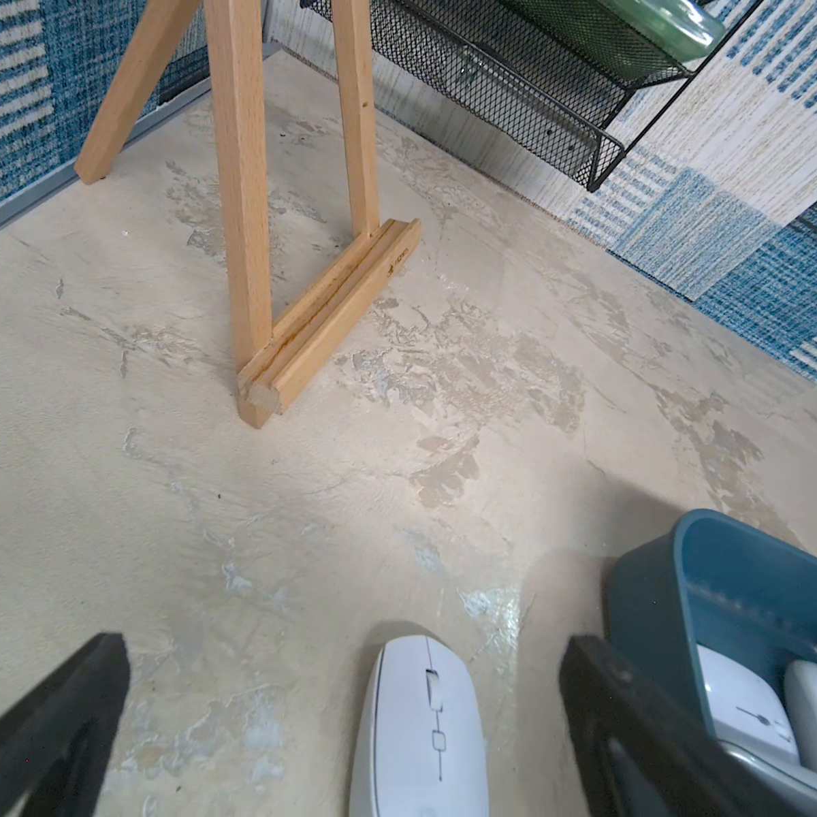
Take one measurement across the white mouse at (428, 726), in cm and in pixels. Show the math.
Actual size ≈ 5.6 cm
Opposite edges: (360, 726), (481, 726)
Apparent size = 481 - 360 = 121 px
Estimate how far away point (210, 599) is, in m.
0.218
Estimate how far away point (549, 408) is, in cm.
37.1
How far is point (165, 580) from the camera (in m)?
0.216
